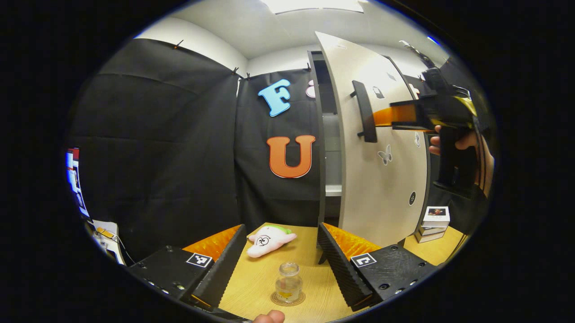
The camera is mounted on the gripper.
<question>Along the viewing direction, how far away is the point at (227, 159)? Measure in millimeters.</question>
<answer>892 mm.</answer>
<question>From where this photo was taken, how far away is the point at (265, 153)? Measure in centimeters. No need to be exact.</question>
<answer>93 cm.</answer>
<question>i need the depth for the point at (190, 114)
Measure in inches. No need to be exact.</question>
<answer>26 in.</answer>
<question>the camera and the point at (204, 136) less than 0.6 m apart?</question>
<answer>No.</answer>
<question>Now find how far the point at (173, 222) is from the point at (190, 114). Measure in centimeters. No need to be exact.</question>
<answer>73 cm.</answer>
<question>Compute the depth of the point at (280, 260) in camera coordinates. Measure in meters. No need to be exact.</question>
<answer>0.44 m.</answer>
